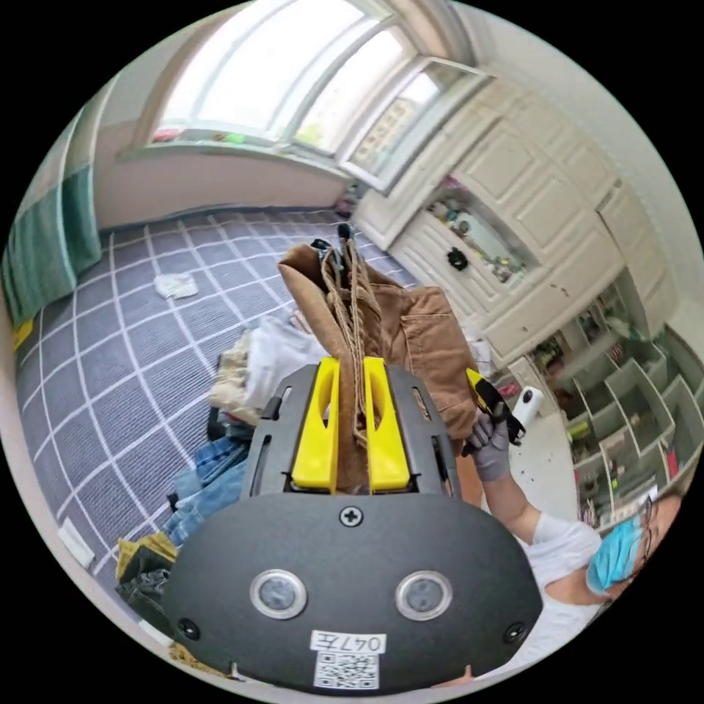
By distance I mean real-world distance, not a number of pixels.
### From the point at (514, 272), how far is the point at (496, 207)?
around 0.786 m

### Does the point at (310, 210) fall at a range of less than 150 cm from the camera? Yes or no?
no

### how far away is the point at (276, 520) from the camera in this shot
around 0.044 m

